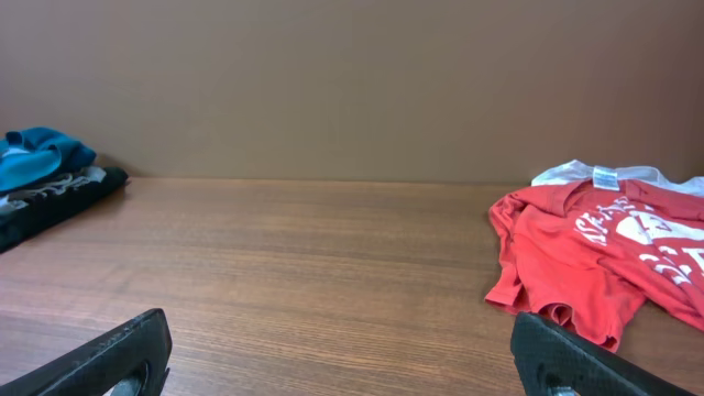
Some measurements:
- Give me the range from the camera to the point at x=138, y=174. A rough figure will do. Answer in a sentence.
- The point at x=138, y=174 lies at roughly 0.75 m from the camera.
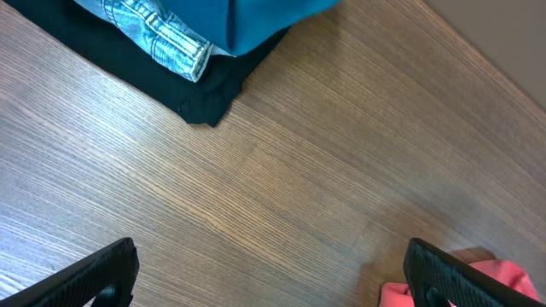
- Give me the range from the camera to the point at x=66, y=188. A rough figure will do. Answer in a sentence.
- The point at x=66, y=188 lies at roughly 0.25 m from the camera.
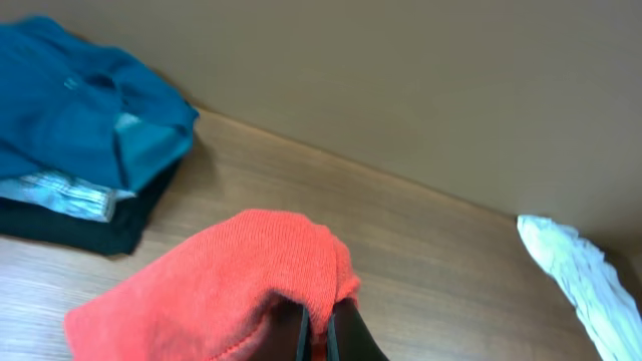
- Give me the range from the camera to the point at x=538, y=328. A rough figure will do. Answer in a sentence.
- The point at x=538, y=328 lies at roughly 0.62 m from the camera.
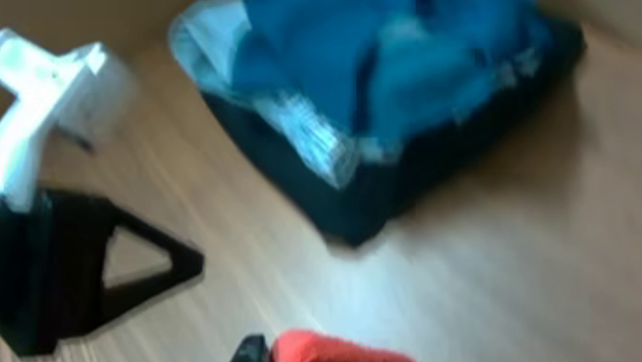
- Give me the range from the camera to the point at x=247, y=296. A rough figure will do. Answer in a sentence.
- The point at x=247, y=296 lies at roughly 0.48 m from the camera.
